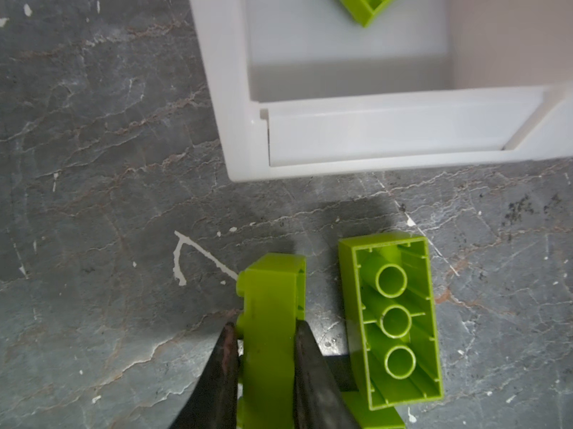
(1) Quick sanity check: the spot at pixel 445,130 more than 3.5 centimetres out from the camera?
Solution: Yes
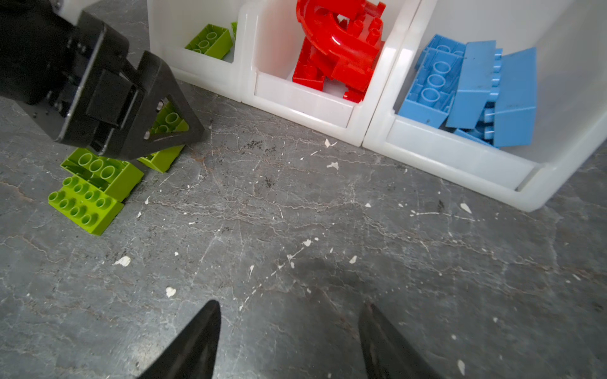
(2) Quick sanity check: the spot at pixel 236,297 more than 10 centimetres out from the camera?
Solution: Yes
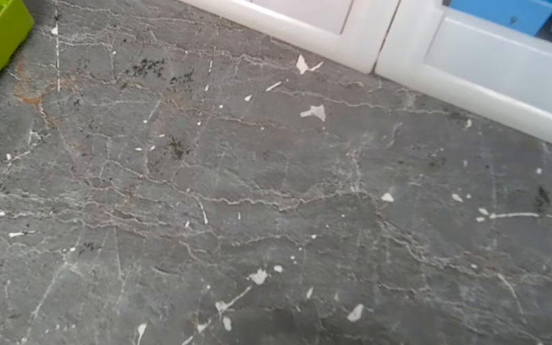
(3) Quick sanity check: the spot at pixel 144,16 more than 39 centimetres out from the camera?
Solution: No
